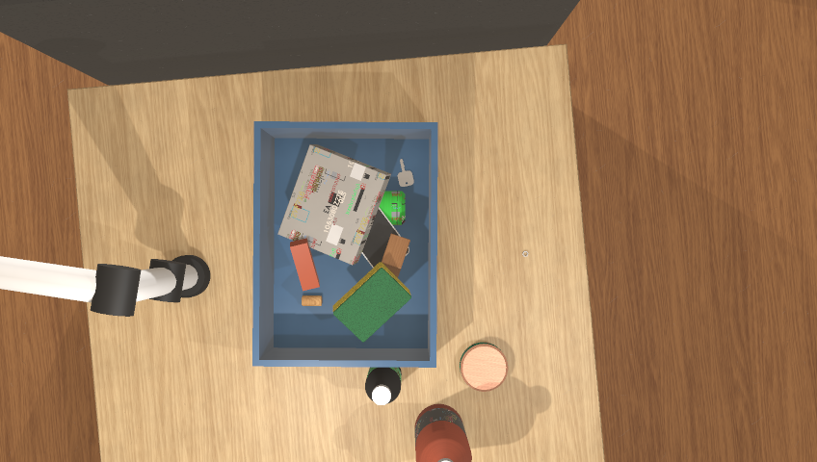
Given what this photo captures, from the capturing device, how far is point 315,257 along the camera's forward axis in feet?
5.687

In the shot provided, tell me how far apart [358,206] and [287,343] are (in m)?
0.314

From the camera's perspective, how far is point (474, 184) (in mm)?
1737

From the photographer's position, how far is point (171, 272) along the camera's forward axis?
1535 mm

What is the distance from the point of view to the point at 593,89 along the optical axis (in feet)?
8.157

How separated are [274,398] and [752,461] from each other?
1.389 m

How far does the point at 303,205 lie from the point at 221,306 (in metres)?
0.276

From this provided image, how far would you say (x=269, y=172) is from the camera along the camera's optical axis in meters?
1.668

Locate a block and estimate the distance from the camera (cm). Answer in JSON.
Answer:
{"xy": [395, 253], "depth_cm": 160.5}

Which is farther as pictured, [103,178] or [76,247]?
[76,247]

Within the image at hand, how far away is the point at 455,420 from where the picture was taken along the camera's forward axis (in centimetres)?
161.9

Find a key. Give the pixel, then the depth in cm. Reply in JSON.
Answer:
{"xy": [405, 176], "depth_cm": 173.1}

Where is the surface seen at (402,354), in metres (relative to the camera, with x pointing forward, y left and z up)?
(1.644, 0.011, -0.212)

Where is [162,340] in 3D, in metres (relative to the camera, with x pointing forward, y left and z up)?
(1.736, 0.445, -0.198)

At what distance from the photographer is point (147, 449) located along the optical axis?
1.735 m

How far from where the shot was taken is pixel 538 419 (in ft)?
5.694

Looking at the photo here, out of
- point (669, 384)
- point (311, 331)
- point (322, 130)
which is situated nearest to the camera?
point (322, 130)

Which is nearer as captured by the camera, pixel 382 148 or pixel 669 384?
pixel 382 148

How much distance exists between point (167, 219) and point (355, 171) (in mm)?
390
